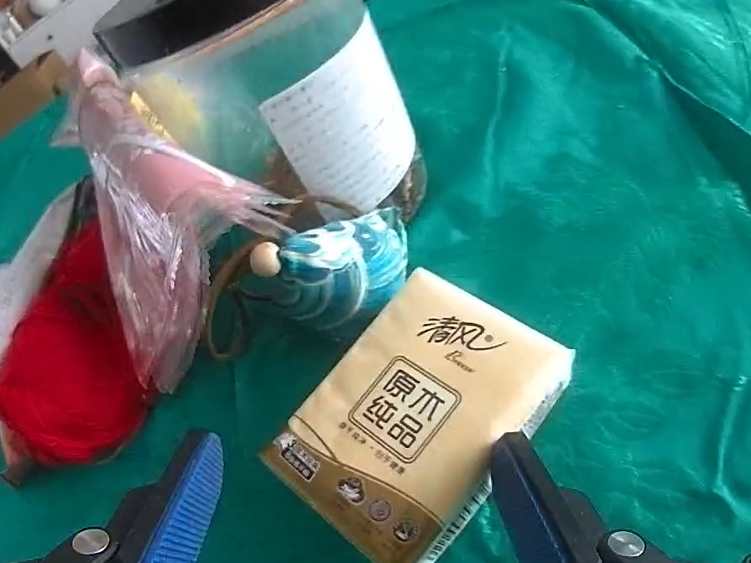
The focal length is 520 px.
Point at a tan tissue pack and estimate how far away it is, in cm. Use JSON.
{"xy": [387, 447], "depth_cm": 11.7}
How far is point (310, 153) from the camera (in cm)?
14.7
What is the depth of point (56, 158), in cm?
39.5
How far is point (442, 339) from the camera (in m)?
0.128
